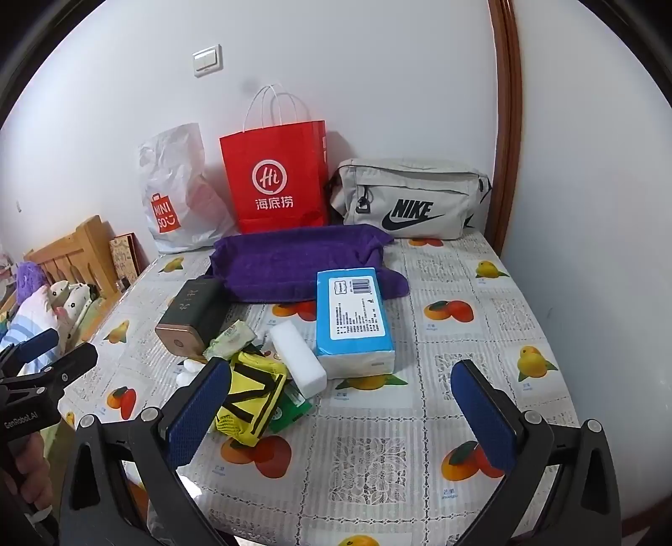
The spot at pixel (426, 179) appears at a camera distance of 52.8 centimetres.
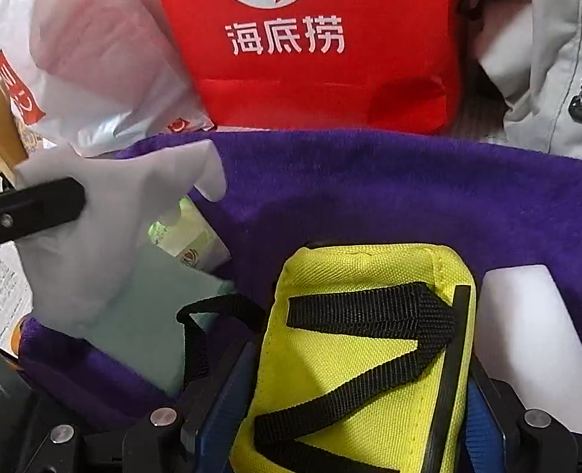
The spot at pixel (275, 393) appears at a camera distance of 11.0 centimetres.
